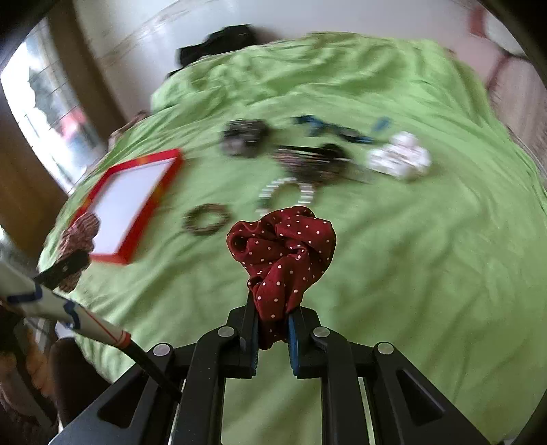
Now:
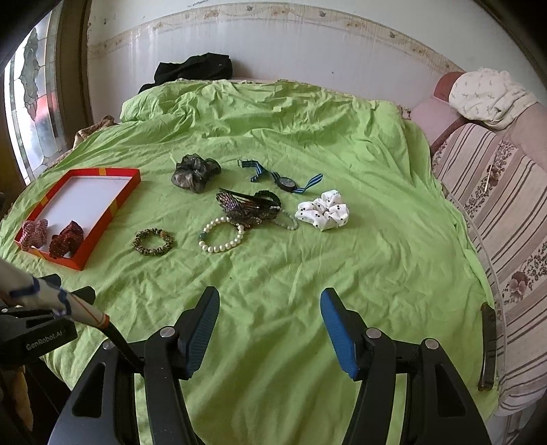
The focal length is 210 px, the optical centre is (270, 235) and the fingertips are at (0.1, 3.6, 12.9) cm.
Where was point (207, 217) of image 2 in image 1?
[267, 181]
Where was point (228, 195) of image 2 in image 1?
[289, 152]
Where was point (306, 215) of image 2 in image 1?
[381, 163]
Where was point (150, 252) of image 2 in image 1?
[203, 231]
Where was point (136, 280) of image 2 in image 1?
[189, 266]
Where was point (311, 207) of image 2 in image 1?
[385, 155]
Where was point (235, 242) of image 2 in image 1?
[305, 204]
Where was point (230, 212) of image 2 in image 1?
[295, 170]
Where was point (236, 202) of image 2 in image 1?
[300, 158]
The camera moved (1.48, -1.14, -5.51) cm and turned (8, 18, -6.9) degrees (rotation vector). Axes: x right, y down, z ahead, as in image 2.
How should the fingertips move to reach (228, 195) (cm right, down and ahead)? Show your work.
Match in image 1: (289, 152)
Lens distortion: too large to triangulate
Estimated depth: about 32.1 cm
Right of the camera: about -6.6 cm
Down from the camera: about -6.3 cm
Offset = (right, down, depth) - fingertips = (-6.6, -6.3, 32.1) - (0.1, 3.6, 12.9) = (-6.7, -9.9, 19.2) cm
Between the fingers? no
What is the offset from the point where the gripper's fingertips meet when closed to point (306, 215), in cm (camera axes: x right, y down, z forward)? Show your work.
Match in image 1: (381, 163)
Lens distortion: too large to triangulate
Estimated depth: about 33.7 cm
Right of the camera: about 6.0 cm
Down from the camera: about -3.3 cm
Offset = (right, down, depth) - fingertips = (6.0, -3.3, 33.7) - (0.1, 3.6, 12.9) = (5.9, -6.9, 20.8) cm
Between the fingers? no
